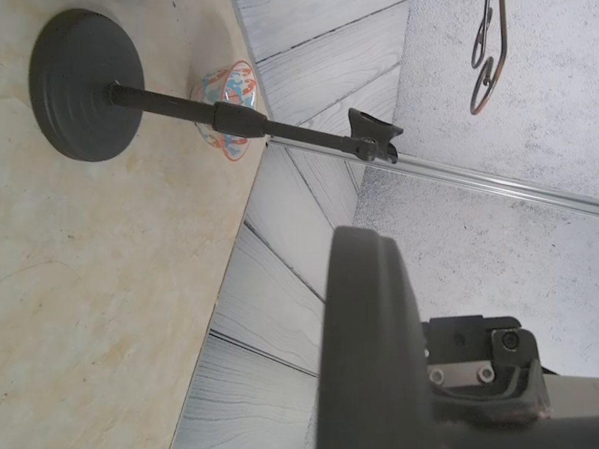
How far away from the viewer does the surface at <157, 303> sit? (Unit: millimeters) The depth is 573 millimeters.
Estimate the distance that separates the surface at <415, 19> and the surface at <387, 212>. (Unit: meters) Approximately 0.411 meters.
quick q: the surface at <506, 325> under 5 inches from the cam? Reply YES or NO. NO
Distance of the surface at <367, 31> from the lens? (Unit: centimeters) Close to 61.5 centimeters.
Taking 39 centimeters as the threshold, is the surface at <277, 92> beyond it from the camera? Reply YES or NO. YES
